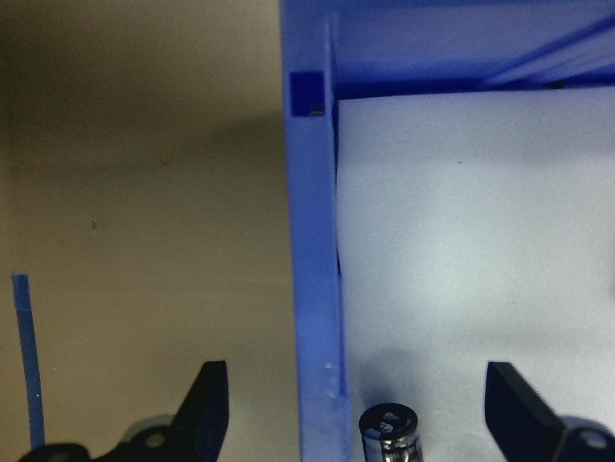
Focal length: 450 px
0.47 m — is the surface at 278,346 closer than that to the camera? (Y/N)
Answer: Y
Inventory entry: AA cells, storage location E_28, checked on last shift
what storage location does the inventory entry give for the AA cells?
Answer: Location E_28
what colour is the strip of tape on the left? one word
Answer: Blue
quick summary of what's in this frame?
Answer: A wrist camera looks down at the edge of a bin with a pale bottom on a tan surface, with a small cylindrical battery inside near the open gripper fingers.
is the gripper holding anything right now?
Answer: No, the fingers are open and nothing is gripped.
